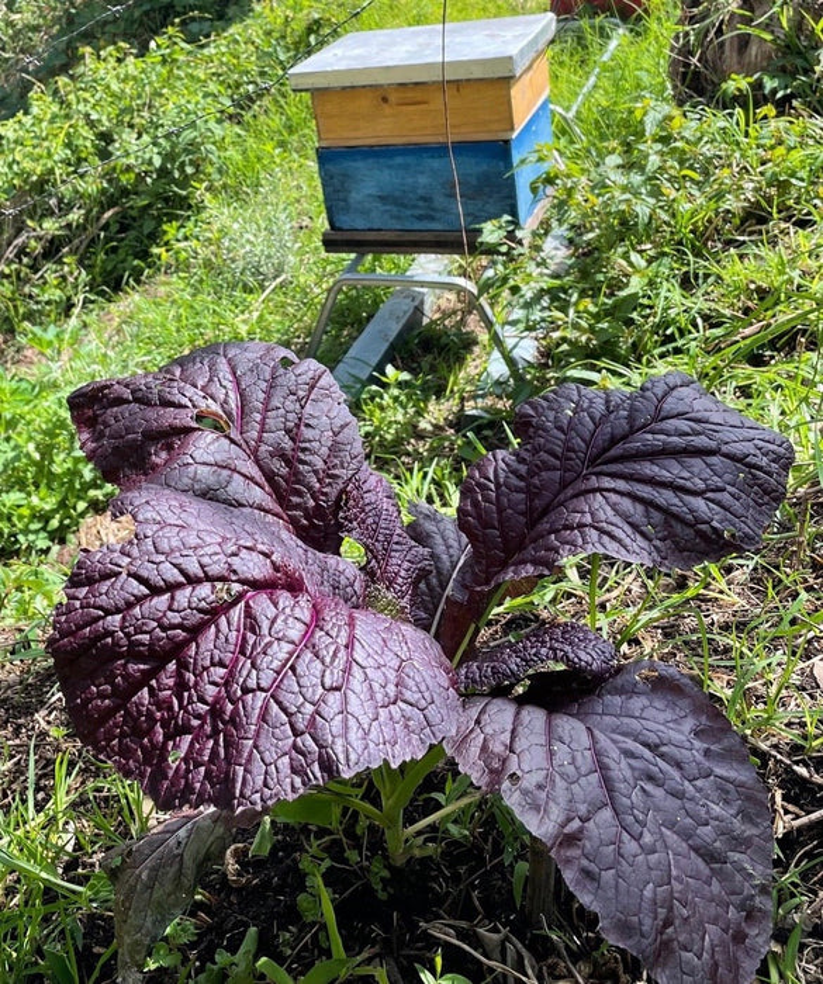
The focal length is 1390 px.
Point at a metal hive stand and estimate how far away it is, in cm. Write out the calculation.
Position in the image: (403, 281)
Endpoints: (327, 294), (486, 301)
Size in pixels = √((486 - 327)² + (301 - 294)²) = 159 px
Real size ≈ 32.8 cm
Depth = focal length · real size / size in pixels = 1390 · 32.8 / 159 = 286.7 cm
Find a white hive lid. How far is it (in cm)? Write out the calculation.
Position in the image: (426, 54)
Endpoints: (289, 73), (553, 34)
Size in pixels = √((553 - 289)² + (73 - 34)²) = 267 px
Real size ≈ 53.4 cm
Depth = focal length · real size / size in pixels = 1390 · 53.4 / 267 = 278.0 cm
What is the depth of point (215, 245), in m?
3.729
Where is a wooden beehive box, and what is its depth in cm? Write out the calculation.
Position in the image: (429, 130)
Endpoints: (325, 200), (553, 31)
Size in pixels = √((553 - 325)² + (200 - 31)²) = 284 px
Real size ≈ 57.7 cm
Depth = focal length · real size / size in pixels = 1390 · 57.7 / 284 = 282.4 cm
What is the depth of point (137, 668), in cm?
163.2
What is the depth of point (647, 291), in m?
2.659
